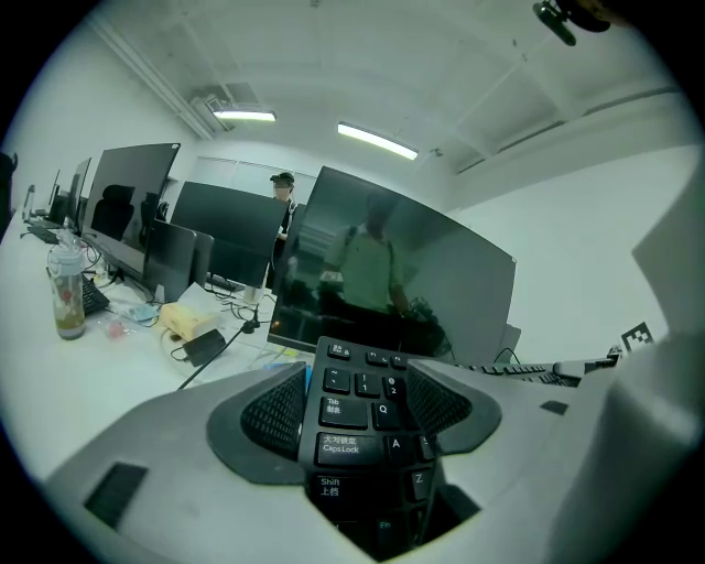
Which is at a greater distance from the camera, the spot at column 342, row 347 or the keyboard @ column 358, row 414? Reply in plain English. Farther: the spot at column 342, row 347
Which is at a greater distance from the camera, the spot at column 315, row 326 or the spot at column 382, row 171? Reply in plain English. Farther: the spot at column 382, row 171
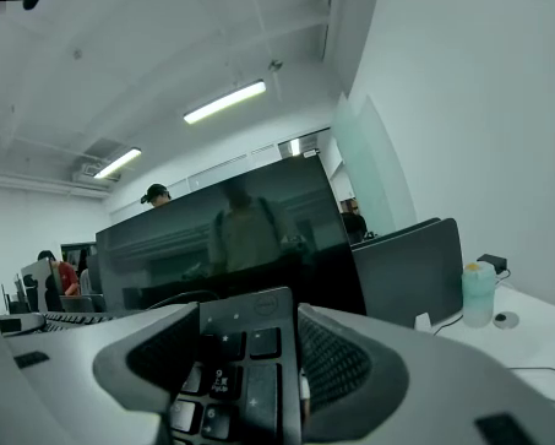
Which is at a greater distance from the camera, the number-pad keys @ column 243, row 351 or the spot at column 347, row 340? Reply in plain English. Farther: the number-pad keys @ column 243, row 351
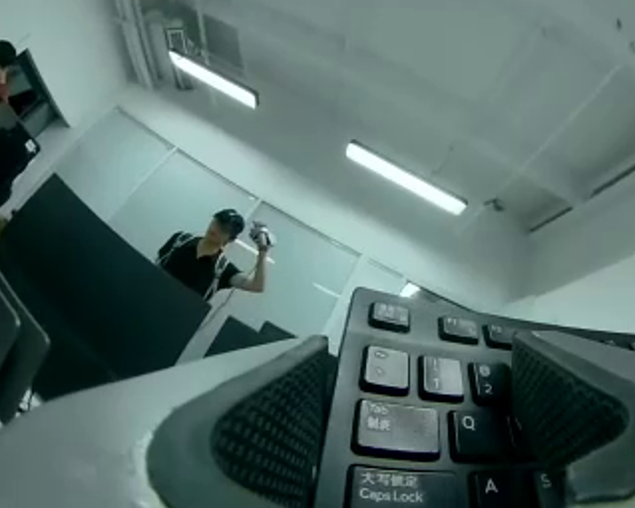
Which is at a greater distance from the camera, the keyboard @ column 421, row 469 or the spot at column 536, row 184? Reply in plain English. Farther: the spot at column 536, row 184
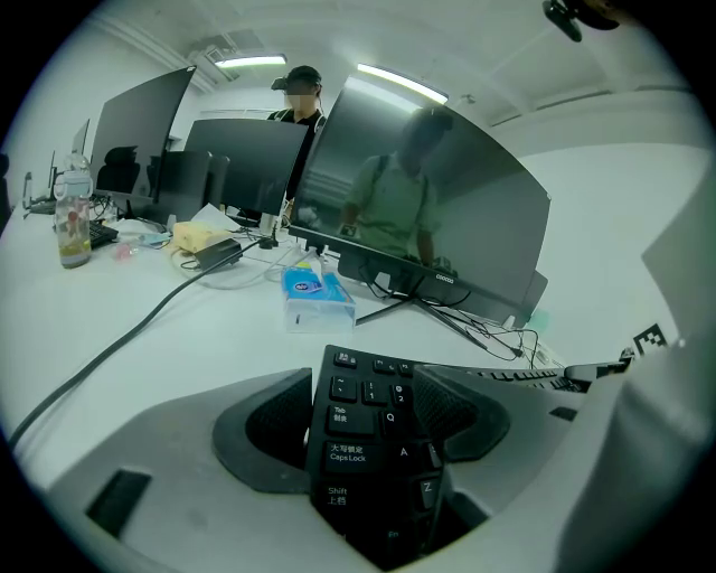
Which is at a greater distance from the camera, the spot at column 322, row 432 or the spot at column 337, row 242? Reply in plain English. Farther: the spot at column 337, row 242
